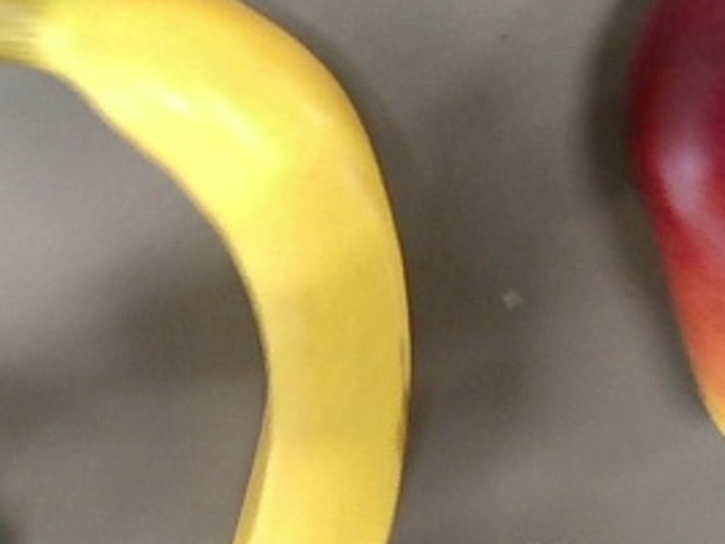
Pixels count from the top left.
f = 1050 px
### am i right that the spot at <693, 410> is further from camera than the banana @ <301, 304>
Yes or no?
yes

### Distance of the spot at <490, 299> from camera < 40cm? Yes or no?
yes

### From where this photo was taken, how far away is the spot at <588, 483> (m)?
0.280

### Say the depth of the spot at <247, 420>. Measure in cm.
26.5

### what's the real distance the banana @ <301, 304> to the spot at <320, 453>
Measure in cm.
3.5

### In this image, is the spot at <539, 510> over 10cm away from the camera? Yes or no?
yes

